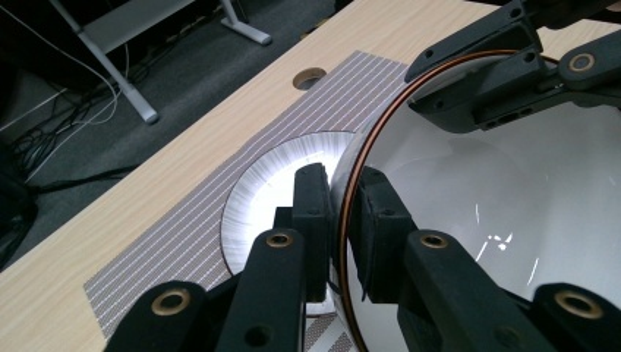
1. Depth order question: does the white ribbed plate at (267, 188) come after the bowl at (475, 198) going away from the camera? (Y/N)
Y.
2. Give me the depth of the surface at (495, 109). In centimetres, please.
About 10.3 cm.
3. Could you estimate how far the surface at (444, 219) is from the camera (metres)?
About 0.144 m.
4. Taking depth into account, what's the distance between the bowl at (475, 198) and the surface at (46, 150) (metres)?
About 2.115 m.
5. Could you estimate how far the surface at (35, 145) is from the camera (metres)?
About 1.701 m.
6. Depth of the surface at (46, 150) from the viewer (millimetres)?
About 1658 mm.
